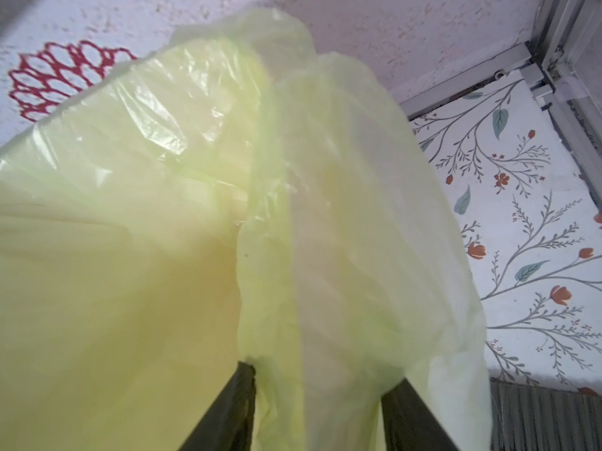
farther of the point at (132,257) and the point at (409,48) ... the point at (409,48)
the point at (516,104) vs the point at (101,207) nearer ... the point at (101,207)
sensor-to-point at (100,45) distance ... 25 cm
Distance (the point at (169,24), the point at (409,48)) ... 24 cm
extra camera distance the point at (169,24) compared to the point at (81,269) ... 4 cm
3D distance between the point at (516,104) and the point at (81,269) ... 42 cm
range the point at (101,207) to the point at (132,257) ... 4 cm
